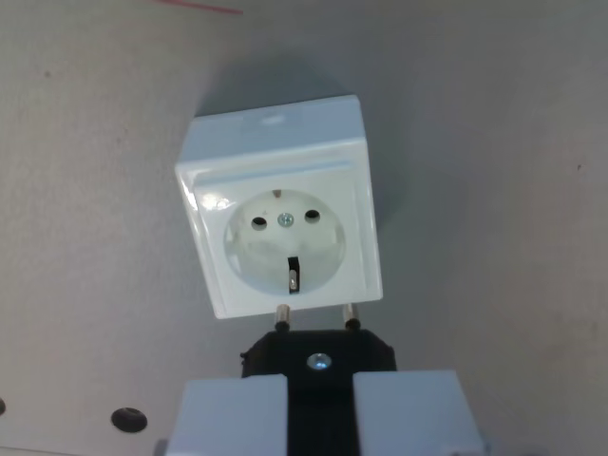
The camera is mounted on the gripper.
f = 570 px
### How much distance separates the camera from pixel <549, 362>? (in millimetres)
Around 277 mm.

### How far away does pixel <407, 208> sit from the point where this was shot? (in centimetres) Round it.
Around 24 cm.

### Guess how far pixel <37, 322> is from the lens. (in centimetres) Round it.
Around 26 cm.

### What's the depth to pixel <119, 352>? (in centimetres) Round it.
Around 27 cm.

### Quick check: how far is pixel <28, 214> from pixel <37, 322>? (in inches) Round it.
Around 2 in.

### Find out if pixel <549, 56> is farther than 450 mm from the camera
No.

